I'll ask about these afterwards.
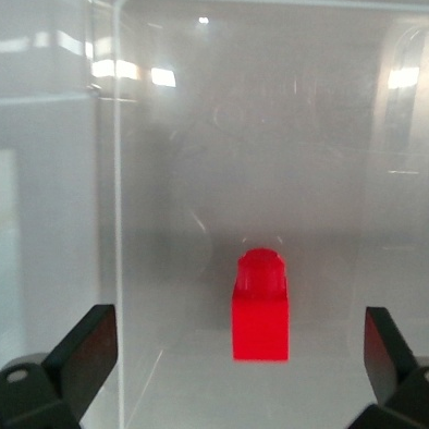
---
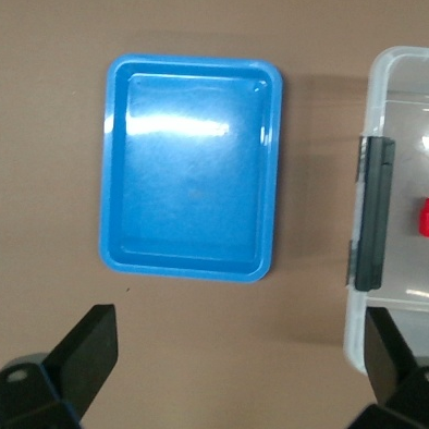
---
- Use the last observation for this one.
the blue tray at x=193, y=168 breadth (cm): 26.7
